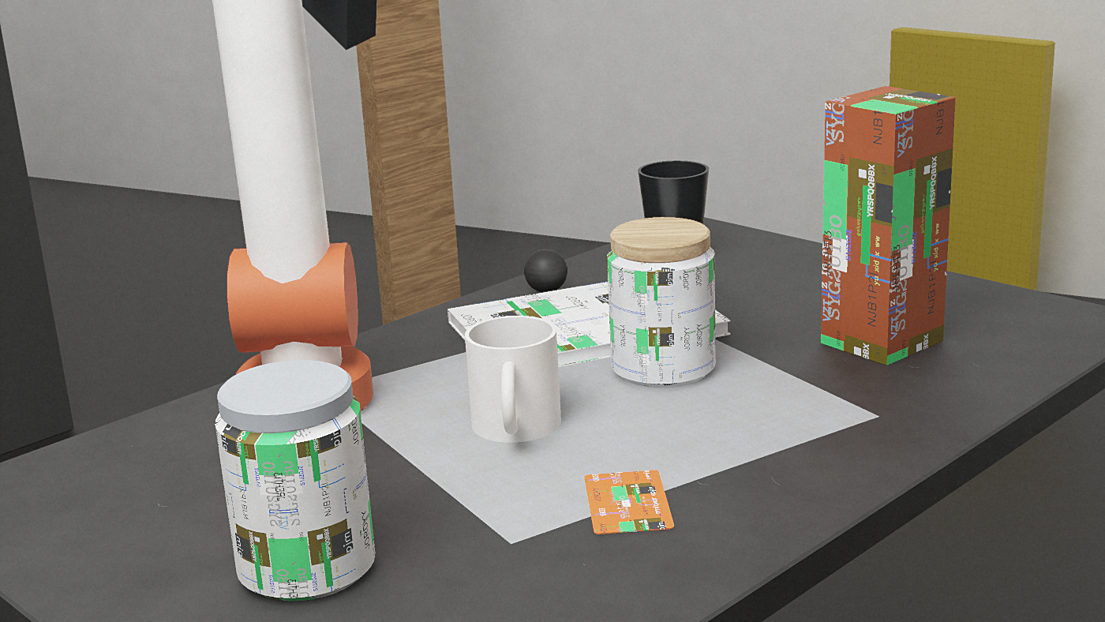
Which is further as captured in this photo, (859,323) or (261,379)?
(859,323)

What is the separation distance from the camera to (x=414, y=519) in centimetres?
97.9

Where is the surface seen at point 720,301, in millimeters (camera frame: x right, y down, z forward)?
(160, -9, 1353)

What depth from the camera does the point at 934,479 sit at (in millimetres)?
1012

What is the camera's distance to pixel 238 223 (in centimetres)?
429.3

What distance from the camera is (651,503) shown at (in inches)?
38.66

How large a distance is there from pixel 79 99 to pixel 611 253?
3975mm

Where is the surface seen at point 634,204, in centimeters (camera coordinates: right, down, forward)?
(22.4, -29.1, 386.3)

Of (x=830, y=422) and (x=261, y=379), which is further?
(x=830, y=422)

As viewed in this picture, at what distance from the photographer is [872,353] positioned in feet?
3.928

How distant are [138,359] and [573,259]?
6.713 feet

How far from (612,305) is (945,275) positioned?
11.39 inches

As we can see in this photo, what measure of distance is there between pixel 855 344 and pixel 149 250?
3.205 meters

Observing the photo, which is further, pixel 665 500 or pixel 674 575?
pixel 665 500

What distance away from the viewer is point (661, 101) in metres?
3.724

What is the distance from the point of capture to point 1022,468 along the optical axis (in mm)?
2569

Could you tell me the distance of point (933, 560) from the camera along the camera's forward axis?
228.9 centimetres
